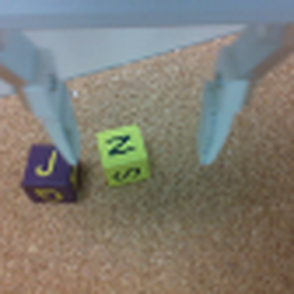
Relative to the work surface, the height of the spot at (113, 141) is 3.4 centimetres.
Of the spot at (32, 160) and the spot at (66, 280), the spot at (32, 160) is higher.
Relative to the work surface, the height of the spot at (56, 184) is 3.4 centimetres.
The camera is 27.5 centimetres above the work surface.
